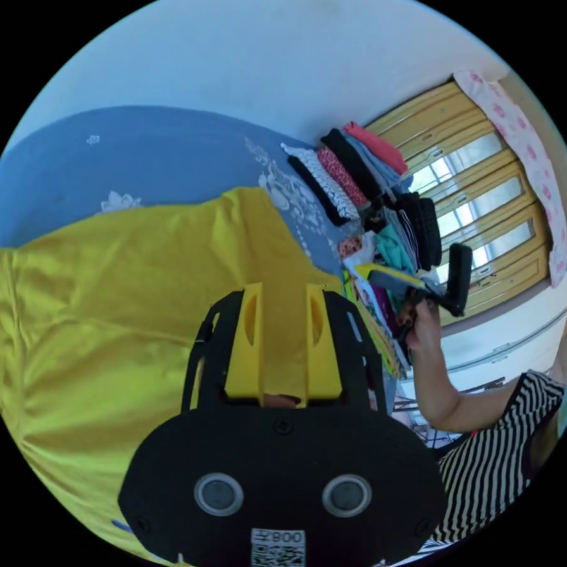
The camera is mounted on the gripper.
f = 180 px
<question>Is the distance from the camera to the surface at (155, 419) smaller than the distance from the camera to the surface at (277, 147)?
a. No
b. Yes</question>
<answer>b</answer>
<question>Kindly provide the distance between the surface at (304, 162) and the surface at (336, 236).
a. 22.5 cm
b. 13.7 cm
c. 36.9 cm</question>
<answer>c</answer>
<question>depth of the surface at (143, 350)
a. 21.0 cm
b. 9.4 cm
c. 14.0 cm</question>
<answer>c</answer>
<question>Depth to the surface at (336, 236), please.
a. 187.6 cm
b. 62.2 cm
c. 89.9 cm
d. 129.8 cm</question>
<answer>b</answer>
<question>Quick one: depth of the surface at (314, 142)?
a. 63.8 cm
b. 98.3 cm</question>
<answer>b</answer>
<question>I want the one farther from the camera, the surface at (337, 176) or the surface at (304, 162).
a. the surface at (337, 176)
b. the surface at (304, 162)</question>
<answer>a</answer>
